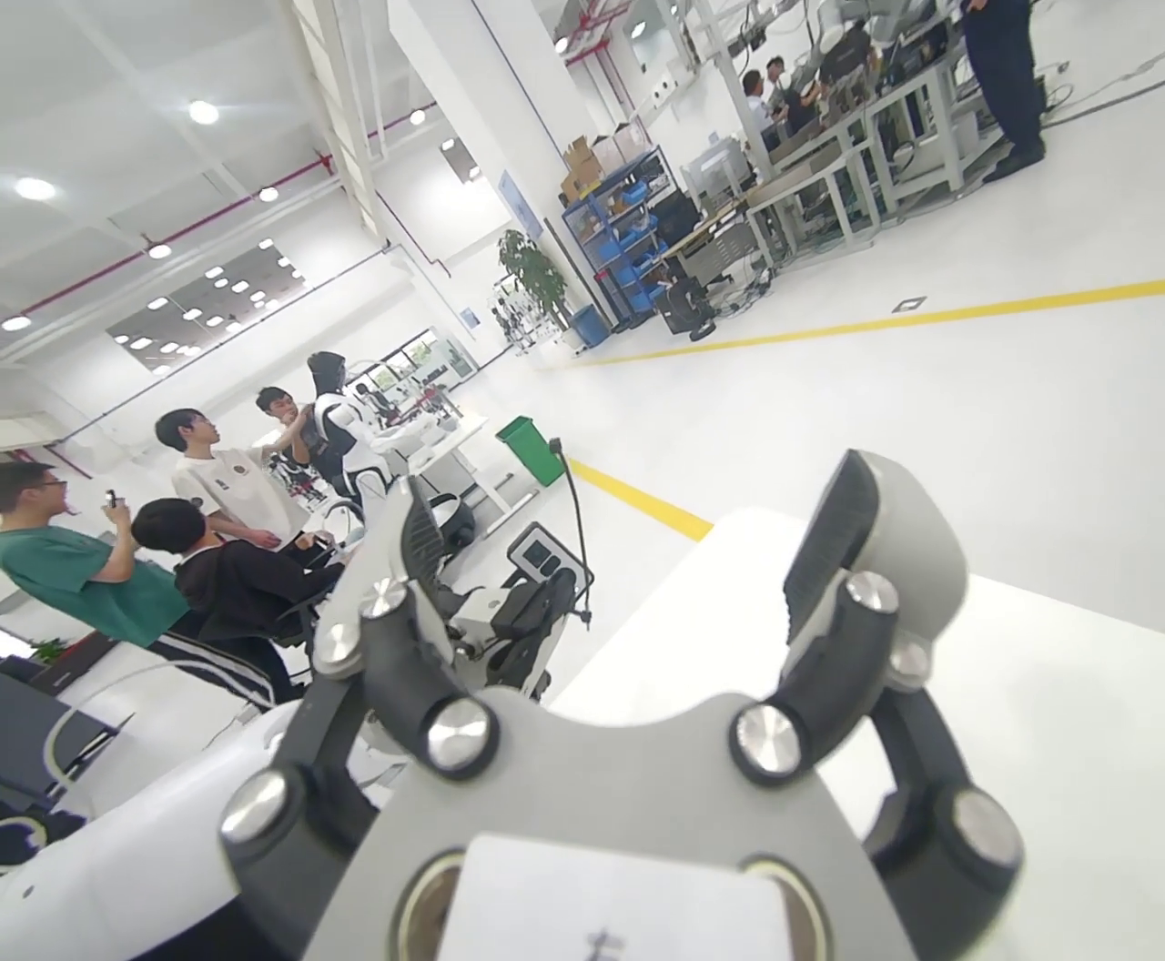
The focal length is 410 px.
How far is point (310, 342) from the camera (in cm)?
555.1
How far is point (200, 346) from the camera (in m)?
5.199
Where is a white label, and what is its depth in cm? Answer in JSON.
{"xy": [528, 899], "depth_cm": 4.3}
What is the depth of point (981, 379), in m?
1.453
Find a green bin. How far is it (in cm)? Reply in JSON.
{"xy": [520, 435], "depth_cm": 268.1}
